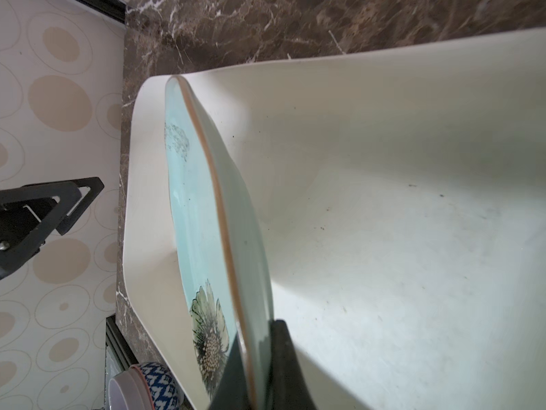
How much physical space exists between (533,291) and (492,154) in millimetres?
68

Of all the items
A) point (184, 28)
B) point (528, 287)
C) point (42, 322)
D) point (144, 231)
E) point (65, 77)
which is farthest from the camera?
point (42, 322)

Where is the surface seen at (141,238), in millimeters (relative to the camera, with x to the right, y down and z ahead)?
(-162, 39, 276)

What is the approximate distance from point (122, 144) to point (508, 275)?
2.068 feet

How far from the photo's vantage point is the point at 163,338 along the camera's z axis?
0.797 ft

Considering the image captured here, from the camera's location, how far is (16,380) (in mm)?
498

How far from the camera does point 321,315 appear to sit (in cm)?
19.8

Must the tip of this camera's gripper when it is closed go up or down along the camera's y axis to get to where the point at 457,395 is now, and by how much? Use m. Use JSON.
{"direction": "down", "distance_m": 0.057}

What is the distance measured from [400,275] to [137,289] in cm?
28.3

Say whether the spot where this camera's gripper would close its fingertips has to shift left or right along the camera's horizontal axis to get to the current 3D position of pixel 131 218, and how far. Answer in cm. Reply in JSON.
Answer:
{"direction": "left", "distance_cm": 16.5}

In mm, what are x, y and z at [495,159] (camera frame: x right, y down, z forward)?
(121, -23, 131)

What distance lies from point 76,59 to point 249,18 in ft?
1.578

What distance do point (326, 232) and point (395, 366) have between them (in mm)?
97

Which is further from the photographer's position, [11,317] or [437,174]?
[11,317]

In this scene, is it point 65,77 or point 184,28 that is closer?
point 184,28

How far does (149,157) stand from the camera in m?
0.273

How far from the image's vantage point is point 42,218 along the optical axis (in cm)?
20.3

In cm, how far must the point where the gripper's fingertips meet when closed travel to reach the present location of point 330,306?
11.5

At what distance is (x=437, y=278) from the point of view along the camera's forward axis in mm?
146

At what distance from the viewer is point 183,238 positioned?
0.154 meters

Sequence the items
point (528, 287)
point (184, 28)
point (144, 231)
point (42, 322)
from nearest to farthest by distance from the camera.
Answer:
point (528, 287), point (144, 231), point (184, 28), point (42, 322)

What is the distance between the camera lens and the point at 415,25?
0.501 feet

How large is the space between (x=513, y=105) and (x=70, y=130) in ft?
2.282

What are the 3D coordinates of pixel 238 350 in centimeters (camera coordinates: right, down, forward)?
(-1.1, 4.2, 7.1)

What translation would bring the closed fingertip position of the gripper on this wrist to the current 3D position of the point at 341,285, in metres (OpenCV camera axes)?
(0.059, 0.010, 0.092)

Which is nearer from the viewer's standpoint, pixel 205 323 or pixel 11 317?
pixel 205 323

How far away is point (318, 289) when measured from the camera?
0.199m
